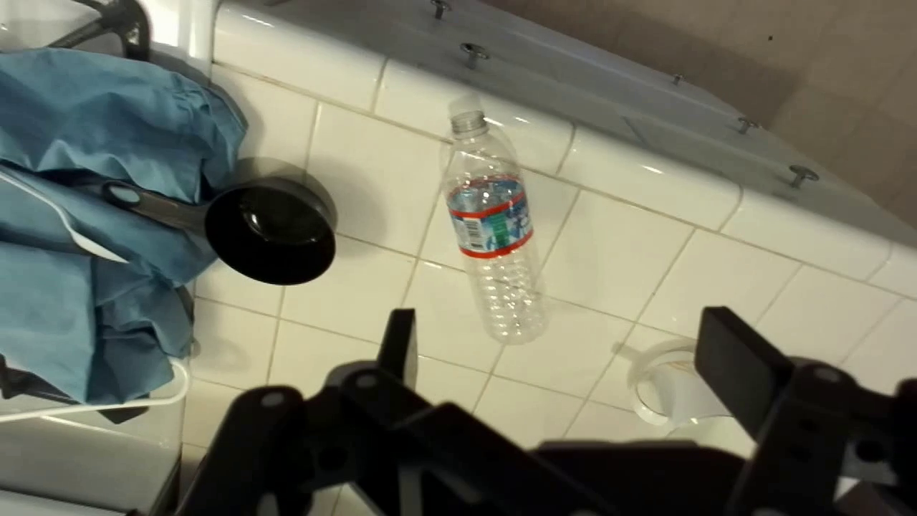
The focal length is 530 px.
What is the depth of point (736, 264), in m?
0.485
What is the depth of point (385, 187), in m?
0.448
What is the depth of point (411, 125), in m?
0.419
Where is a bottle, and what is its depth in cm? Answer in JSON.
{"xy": [494, 221], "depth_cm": 39.5}
